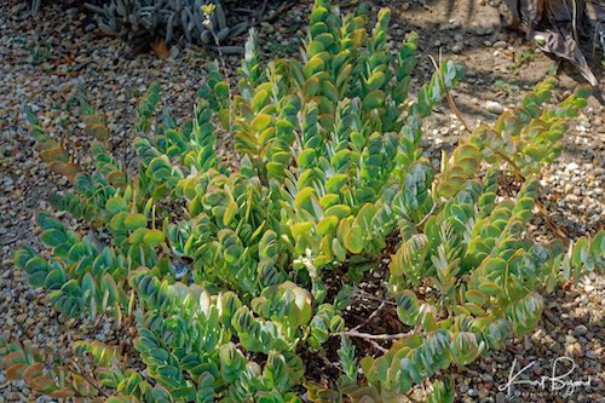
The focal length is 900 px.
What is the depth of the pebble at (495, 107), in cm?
318.0
